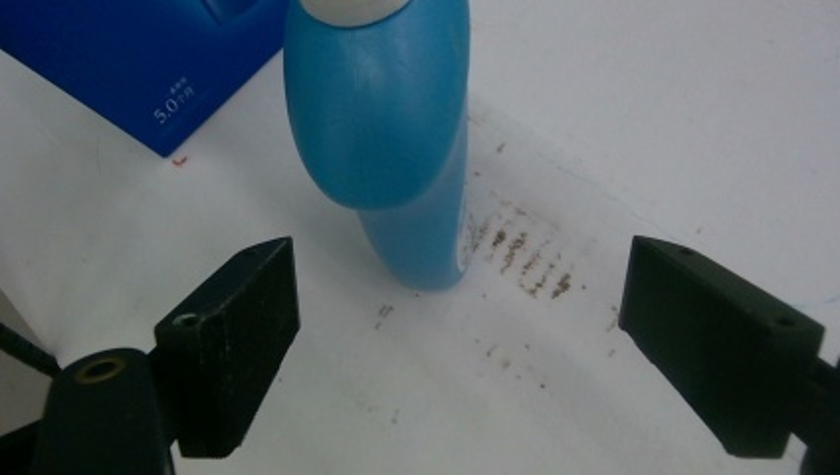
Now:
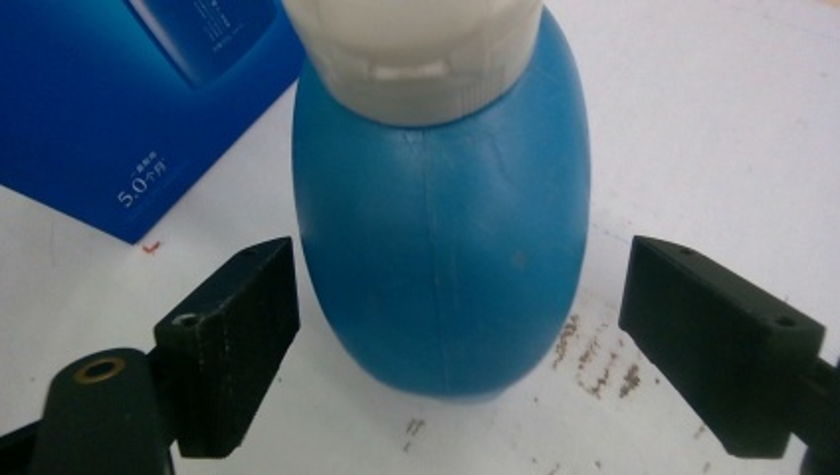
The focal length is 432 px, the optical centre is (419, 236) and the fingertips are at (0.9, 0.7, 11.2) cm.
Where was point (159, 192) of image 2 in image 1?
[188, 113]
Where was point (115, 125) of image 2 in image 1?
[155, 50]
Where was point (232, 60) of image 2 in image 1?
[251, 3]
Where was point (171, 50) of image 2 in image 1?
out of view
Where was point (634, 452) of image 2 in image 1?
[557, 339]
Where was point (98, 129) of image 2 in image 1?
[140, 53]
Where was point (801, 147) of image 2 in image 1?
[738, 104]
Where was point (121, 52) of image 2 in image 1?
out of view
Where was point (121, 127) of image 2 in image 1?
[159, 53]
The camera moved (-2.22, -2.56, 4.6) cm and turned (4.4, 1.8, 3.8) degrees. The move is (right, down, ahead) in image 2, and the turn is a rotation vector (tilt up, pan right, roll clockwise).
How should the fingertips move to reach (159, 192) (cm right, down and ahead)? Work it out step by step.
Match in image 1: (188, 113)
Lens distortion: small
Without the rotation = (188, 113) rotated by (-4.4, -1.8, -3.8) degrees = (168, 162)
Parallax in y = 162 - 192 = -30 px
Pixels from centre = 162 - 236 = -74 px
Depth = (focal length × move down - pixels from centre × move ahead) / parallax = (432 × (-2.56) - (-74) × 4.6) / (-30) = (-1105.92 - (-340.4)) / (-30) = -765.52 / (-30) = 25.5 cm
Right of the camera = (x - centre x) × depth / focal length = (159 - 419) × 25.5 / 432 = -15.3 cm
Down from the camera = (y - centre y) × depth / focal length = (192 - 236) × 25.5 / 432 = -2.6 cm
From the fingertips = (right, down, depth) - fingertips = (-15.3, -2.6, 25.5) - (0.9, 0.7, 11.2) = (-16.2, -3.3, 14.3) cm
Between the fingers? no
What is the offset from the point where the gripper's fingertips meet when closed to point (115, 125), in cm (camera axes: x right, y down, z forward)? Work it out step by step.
Match in image 1: (155, 50)
Lens distortion: small, but the point shifts too little to triangulate reliably
Depth ≈ 21.1 cm
Right of the camera ≈ -15.0 cm
Down from the camera ≈ -5.5 cm
From the fingertips = (right, down, depth) - fingertips = (-15.0, -5.5, 21.1) - (0.9, 0.7, 11.2) = (-15.9, -6.2, 9.9) cm
Between the fingers? no
